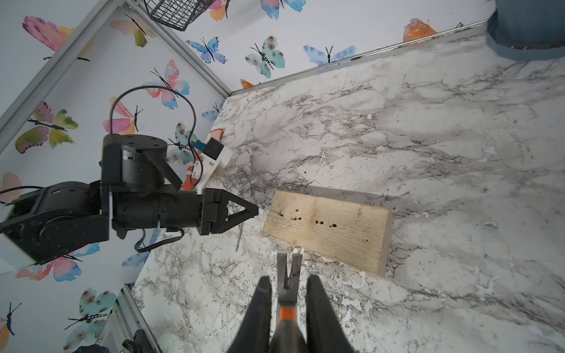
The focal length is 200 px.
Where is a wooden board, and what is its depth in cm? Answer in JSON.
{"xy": [342, 229], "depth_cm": 28.2}
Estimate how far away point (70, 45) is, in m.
0.485
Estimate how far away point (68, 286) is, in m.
0.553
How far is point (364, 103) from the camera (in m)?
0.399
